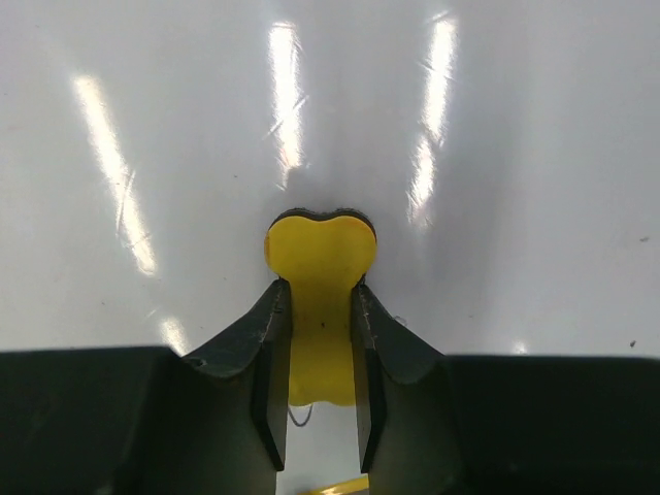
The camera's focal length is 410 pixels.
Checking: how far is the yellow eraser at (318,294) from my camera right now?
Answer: about 14.1 cm
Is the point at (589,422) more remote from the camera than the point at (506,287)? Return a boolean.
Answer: false
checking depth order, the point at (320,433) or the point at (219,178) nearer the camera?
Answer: the point at (219,178)
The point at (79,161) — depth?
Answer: about 13.2 cm
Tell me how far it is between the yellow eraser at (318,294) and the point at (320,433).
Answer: about 7.2 cm
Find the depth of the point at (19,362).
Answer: about 3.8 cm
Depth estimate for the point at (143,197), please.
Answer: about 13.2 cm
